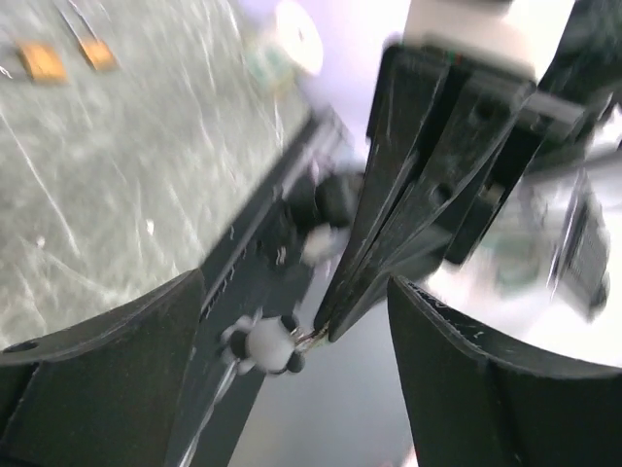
Based on this photo, what's the distance between the spot at pixel column 95, row 66 and the spot at pixel column 352, row 444? Report lengths in centimetres. Reply in plain English. Answer: I get 61.2 centimeters.
For this photo, is the spot at pixel column 95, row 66 or the spot at pixel column 454, row 80 closer to the camera? Reply in plain English. Answer: The spot at pixel column 454, row 80 is nearer the lens.
Which is the more faraway one, the spot at pixel column 386, row 375 or the spot at pixel column 459, row 99? Reply in plain English. Answer: The spot at pixel column 386, row 375 is further.
What depth does the camera see the spot at pixel column 352, row 444 at? Report lengths in centimetres. Reply in plain English. Answer: Its depth is about 58.1 centimeters.
